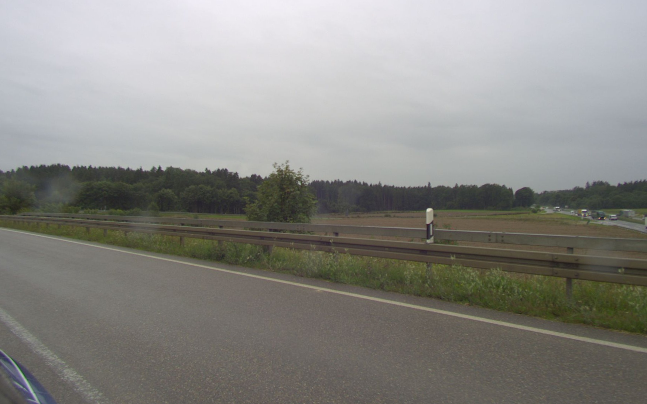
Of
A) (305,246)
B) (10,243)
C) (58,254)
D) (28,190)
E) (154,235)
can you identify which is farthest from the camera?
(28,190)

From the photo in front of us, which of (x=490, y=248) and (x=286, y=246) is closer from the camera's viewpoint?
(x=490, y=248)

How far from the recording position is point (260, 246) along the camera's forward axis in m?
8.88

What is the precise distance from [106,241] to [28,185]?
40.7m

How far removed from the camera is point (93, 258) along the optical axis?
9568 mm

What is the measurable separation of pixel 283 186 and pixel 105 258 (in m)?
7.73

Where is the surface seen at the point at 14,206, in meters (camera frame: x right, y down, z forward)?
(-36.37, 0.45, 42.53)

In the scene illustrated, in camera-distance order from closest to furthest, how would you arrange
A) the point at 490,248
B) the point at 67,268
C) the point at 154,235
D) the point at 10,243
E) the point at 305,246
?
the point at 490,248
the point at 305,246
the point at 67,268
the point at 154,235
the point at 10,243

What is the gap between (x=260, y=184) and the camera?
15.9m

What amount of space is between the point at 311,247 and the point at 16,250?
10318mm

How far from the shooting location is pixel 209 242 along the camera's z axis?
36.1 ft

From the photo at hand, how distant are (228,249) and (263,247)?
97 cm

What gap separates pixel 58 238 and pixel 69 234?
100 cm

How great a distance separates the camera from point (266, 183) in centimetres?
1597

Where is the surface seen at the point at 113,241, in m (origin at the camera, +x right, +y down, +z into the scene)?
(-7.72, 1.41, 13.34)

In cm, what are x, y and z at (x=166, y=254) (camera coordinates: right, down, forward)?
(-445, 143, 1032)

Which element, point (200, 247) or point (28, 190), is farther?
point (28, 190)

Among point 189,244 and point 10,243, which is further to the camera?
point 10,243

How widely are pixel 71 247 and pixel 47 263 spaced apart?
401cm

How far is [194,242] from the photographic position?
1204 cm

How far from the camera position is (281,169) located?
15.8 meters

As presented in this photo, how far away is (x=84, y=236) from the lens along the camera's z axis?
1521 cm

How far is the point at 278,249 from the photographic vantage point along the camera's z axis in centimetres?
899
